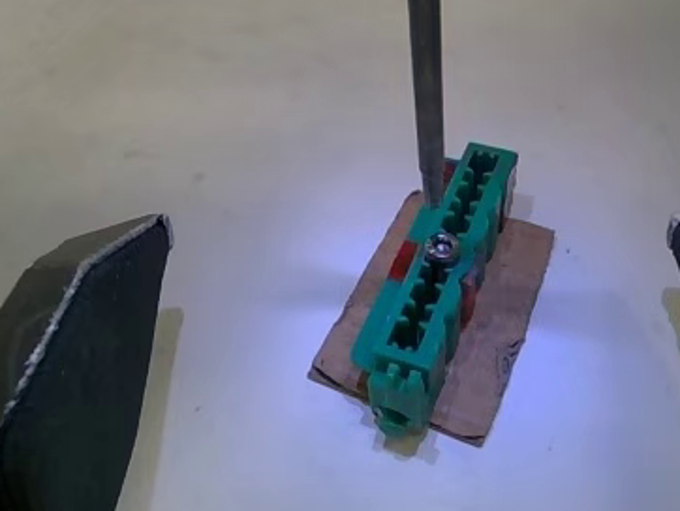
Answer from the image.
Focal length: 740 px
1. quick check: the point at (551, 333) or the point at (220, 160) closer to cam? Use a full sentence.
Weighing the point at (551, 333) against the point at (220, 160) for camera distance, the nearer is the point at (551, 333).
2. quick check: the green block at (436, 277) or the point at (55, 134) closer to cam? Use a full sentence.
Weighing the green block at (436, 277) against the point at (55, 134) for camera distance, the nearer is the green block at (436, 277).
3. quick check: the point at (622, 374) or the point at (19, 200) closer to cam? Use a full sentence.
Weighing the point at (622, 374) against the point at (19, 200) for camera distance, the nearer is the point at (622, 374).
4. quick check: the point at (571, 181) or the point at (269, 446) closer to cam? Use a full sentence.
Weighing the point at (571, 181) against the point at (269, 446) for camera distance, the nearer is the point at (269, 446).
